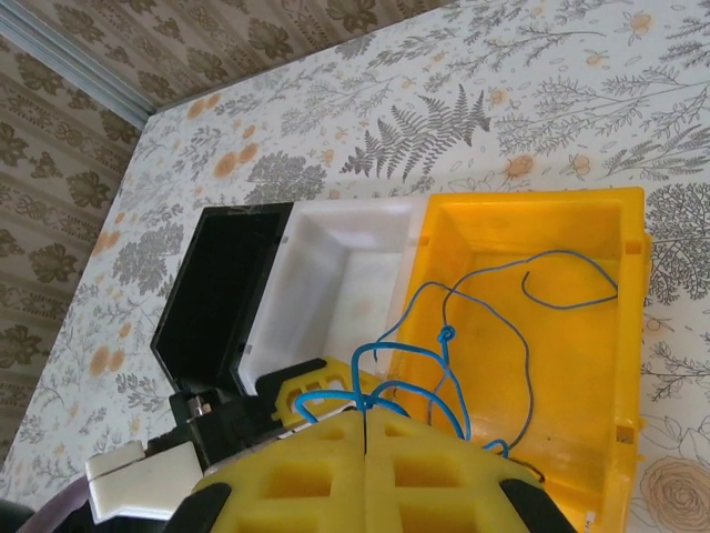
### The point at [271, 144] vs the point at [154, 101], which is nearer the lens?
The point at [271, 144]

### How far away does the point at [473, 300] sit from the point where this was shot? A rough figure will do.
Approximately 320 millimeters

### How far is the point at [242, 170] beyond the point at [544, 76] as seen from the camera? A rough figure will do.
Approximately 184 millimeters

